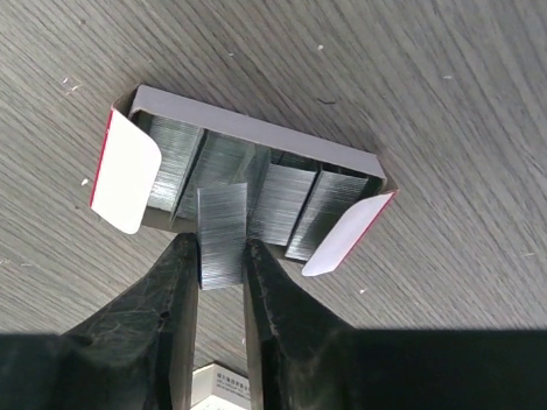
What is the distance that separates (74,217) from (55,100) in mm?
44

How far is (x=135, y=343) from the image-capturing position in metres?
0.071

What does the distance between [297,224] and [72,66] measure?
72 mm

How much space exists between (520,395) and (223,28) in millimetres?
101

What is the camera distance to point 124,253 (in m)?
0.170

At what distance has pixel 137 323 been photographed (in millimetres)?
81

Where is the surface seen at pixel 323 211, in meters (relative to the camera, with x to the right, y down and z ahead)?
(0.013, 0.002, 0.138)

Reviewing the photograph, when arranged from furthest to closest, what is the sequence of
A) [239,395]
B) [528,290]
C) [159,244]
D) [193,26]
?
[239,395] > [528,290] > [159,244] > [193,26]

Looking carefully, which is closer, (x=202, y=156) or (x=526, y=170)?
(x=202, y=156)

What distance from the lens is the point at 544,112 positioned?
0.135m

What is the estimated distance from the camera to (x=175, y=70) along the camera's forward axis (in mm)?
121

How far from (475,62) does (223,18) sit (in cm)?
6.1

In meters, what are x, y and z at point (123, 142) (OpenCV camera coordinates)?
(-0.035, -0.015, 0.116)

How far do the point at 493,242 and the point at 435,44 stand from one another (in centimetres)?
7.9

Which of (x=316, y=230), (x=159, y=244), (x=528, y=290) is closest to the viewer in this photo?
(x=316, y=230)

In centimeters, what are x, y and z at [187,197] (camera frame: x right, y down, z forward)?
(-2.3, -0.2, 13.5)

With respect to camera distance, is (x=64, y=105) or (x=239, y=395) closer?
(x=64, y=105)

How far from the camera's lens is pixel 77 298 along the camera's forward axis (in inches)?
7.38

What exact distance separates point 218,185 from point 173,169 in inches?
0.48

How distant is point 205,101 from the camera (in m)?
0.128

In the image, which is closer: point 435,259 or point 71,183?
point 71,183

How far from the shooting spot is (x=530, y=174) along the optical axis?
15.0 cm

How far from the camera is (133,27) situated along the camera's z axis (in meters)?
0.113
